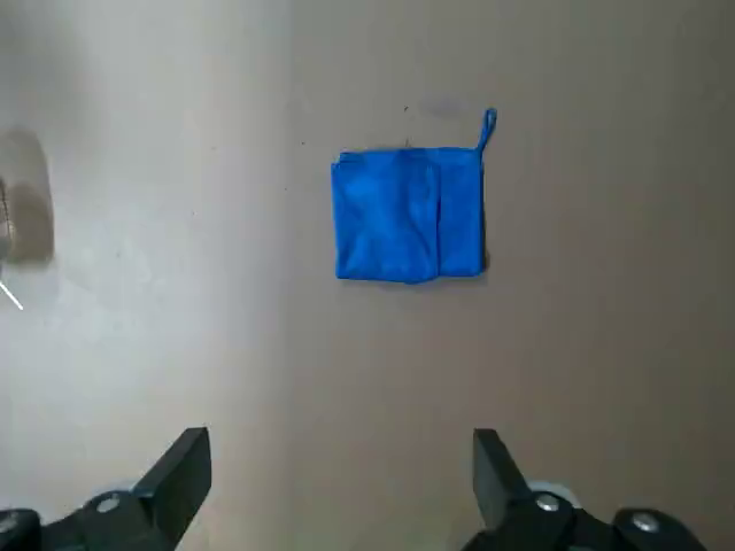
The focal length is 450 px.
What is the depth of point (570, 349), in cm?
53.8
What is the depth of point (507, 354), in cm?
54.2
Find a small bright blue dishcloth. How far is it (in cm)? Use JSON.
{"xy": [407, 206], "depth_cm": 50.4}
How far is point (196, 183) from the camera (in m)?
0.52
